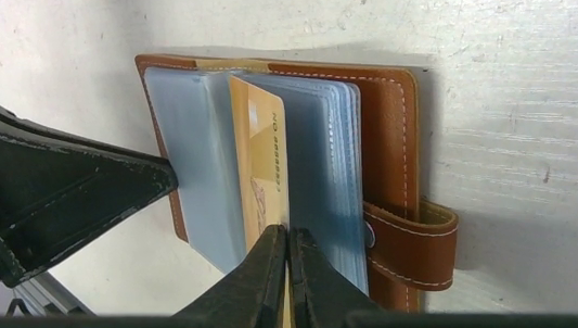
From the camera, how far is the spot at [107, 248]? The depth is 378 mm.
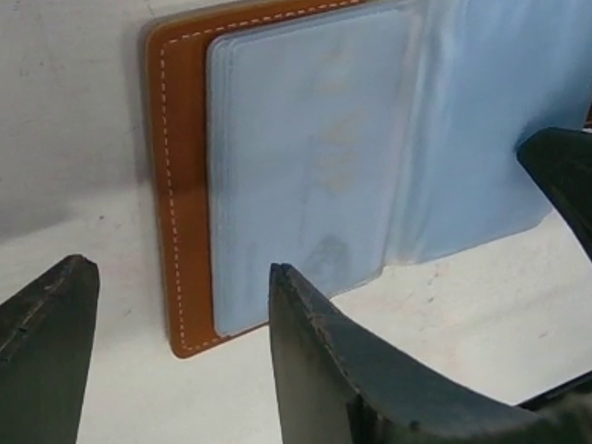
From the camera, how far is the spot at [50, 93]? The depth is 138 mm.
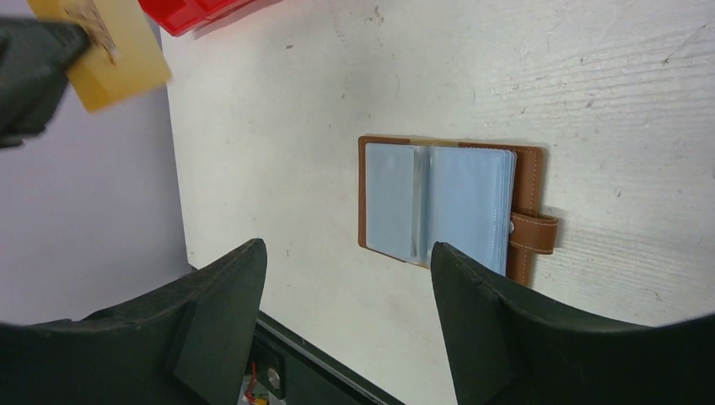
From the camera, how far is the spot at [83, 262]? The depth is 651 mm.
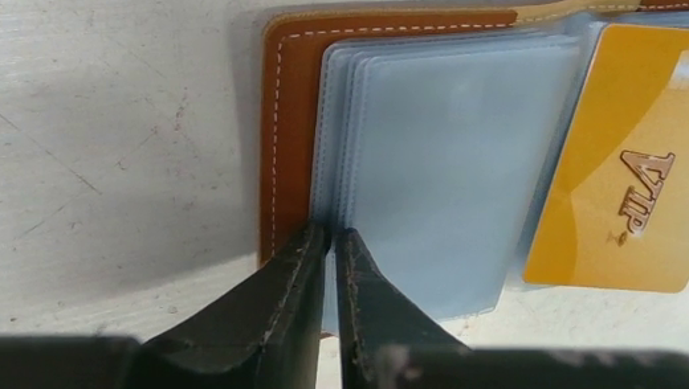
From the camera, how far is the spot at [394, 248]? The depth is 155 mm.
